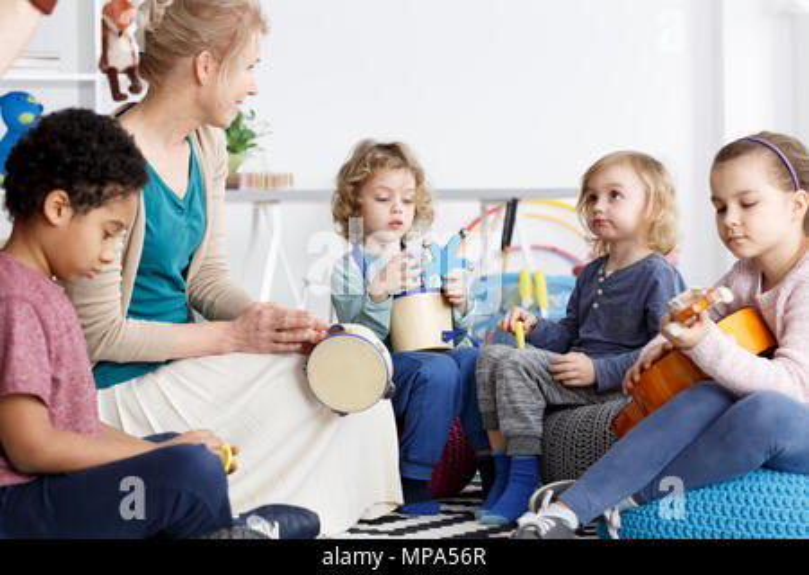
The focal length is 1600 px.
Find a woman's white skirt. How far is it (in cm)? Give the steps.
Position in the image: (272, 433)
Opposite edges: (103, 390), (398, 484)
Apparent size = √((398 - 103)² + (484 - 390)²) = 310 px
Physical size ≈ 54.9 cm
Depth = focal length × physical size / apparent size = 1600 × 54.9 / 310 = 283.4 cm
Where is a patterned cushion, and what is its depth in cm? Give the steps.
Position in the image: (577, 439)
Opposite edges: (542, 475), (626, 398)
Apparent size = √((626 - 542)² + (475 - 398)²) = 114 px
Physical size ≈ 21.7 cm
Depth = focal length × physical size / apparent size = 1600 × 21.7 / 114 = 304.6 cm
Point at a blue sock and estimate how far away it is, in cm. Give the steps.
Position in the image: (495, 484)
Opposite edges: (479, 518), (504, 450)
Apparent size = √((504 - 479)² + (518 - 450)²) = 72 px
Physical size ≈ 14.3 cm
Depth = focal length × physical size / apparent size = 1600 × 14.3 / 72 = 317.8 cm
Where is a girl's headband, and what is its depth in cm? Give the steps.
Position in the image: (781, 157)
Opposite edges: (755, 137), (799, 189)
Apparent size = √((799 - 755)² + (189 - 137)²) = 68 px
Physical size ≈ 11.8 cm
Depth = focal length × physical size / apparent size = 1600 × 11.8 / 68 = 277.6 cm
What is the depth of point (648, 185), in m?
3.345
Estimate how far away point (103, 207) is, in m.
2.377
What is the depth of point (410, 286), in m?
3.349
